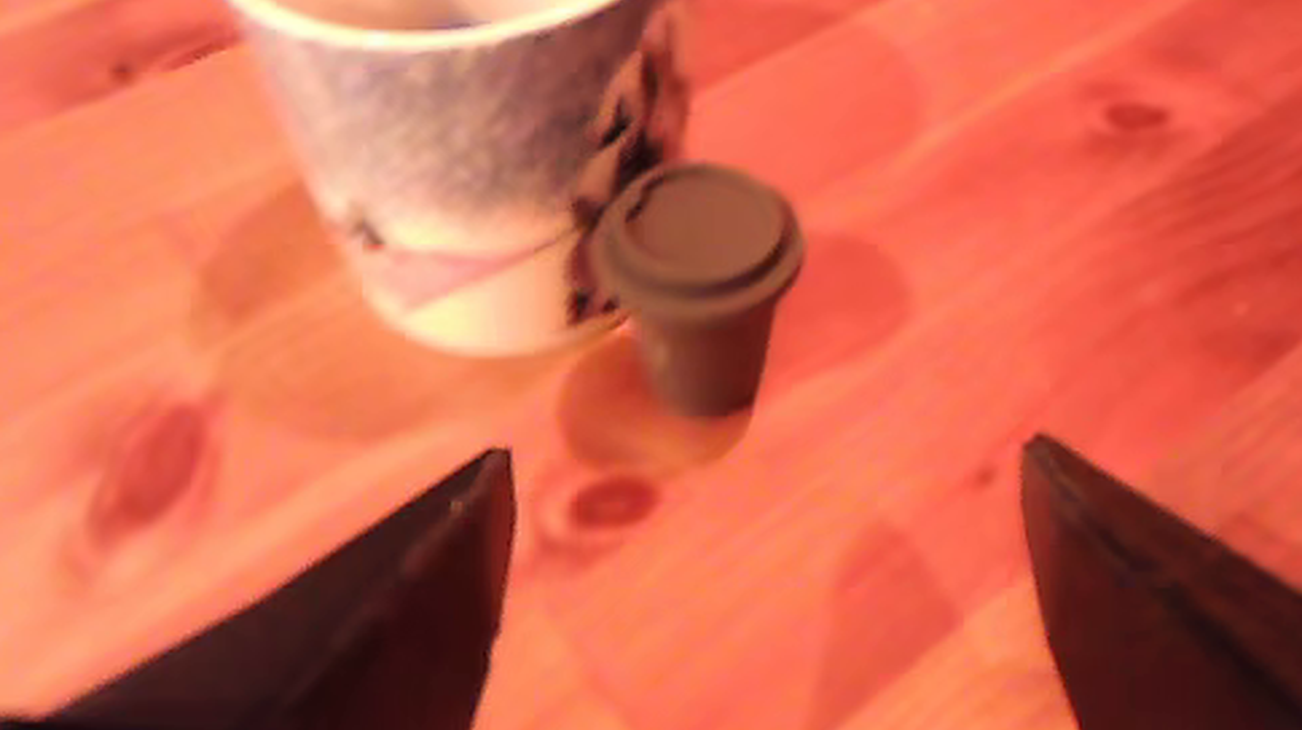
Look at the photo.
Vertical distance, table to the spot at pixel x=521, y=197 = 4.5 centimeters.
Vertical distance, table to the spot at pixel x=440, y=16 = 3.8 centimeters.
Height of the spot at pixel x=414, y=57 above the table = 7.8 centimeters.
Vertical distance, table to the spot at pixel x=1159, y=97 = 0.0 centimeters.
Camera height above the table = 18.8 centimeters.
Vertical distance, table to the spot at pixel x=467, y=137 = 6.1 centimeters.
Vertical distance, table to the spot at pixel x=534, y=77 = 7.1 centimeters.
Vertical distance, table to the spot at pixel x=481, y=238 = 3.6 centimeters.
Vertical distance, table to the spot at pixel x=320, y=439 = 0.0 centimeters.
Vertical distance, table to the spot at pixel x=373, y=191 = 4.6 centimeters.
